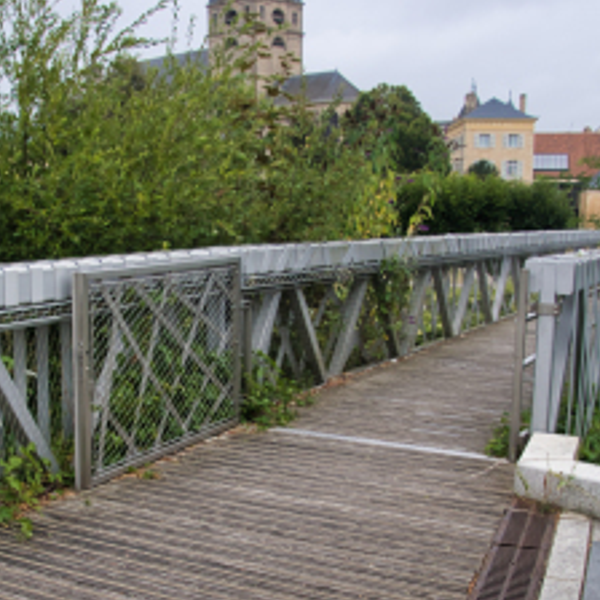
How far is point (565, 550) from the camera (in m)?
4.199
